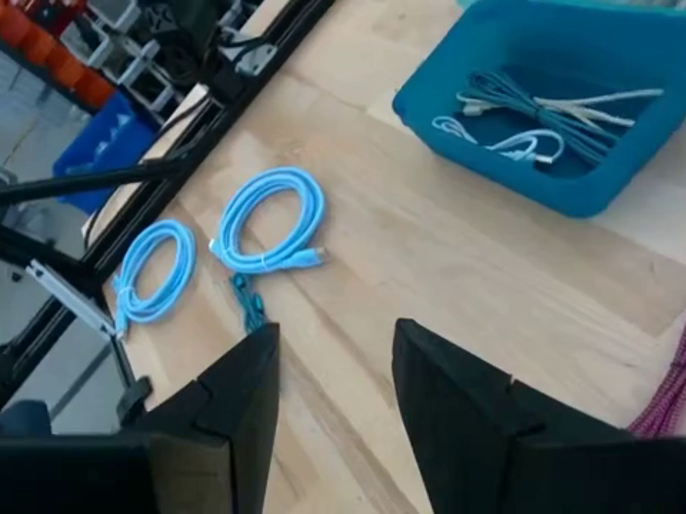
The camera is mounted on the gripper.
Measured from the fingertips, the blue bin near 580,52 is 14.8 inches away.
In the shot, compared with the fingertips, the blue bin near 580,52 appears higher.
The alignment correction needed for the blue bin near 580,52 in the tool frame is 8.5 inches right and 3.2 inches up.
